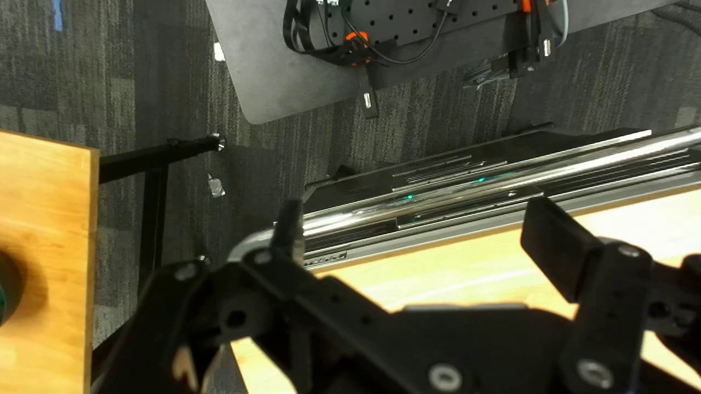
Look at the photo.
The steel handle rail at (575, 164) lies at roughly 46.2 centimetres from the camera.
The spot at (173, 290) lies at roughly 9.8 centimetres from the camera.
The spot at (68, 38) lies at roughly 134.7 centimetres from the camera.
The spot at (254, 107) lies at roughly 55.5 centimetres from the camera.
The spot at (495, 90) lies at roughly 126.0 centimetres from the camera.
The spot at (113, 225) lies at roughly 149.5 centimetres from the camera.
